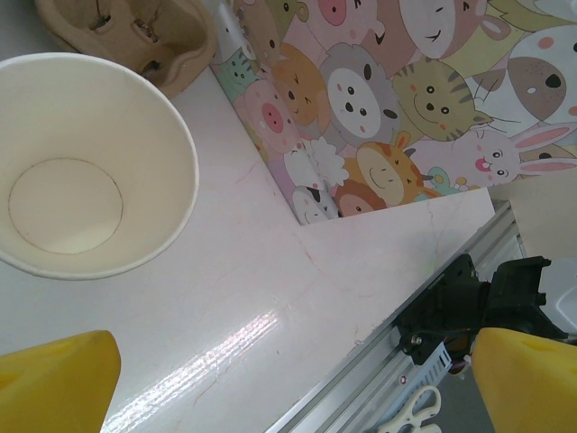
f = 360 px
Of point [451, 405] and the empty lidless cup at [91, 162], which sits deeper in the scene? point [451, 405]
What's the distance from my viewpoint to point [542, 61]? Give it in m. around 0.158 m
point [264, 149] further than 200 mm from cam yes
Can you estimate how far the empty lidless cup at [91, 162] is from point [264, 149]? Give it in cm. around 16.0 cm
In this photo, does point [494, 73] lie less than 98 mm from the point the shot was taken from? no
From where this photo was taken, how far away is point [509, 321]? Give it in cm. around 38.3 cm
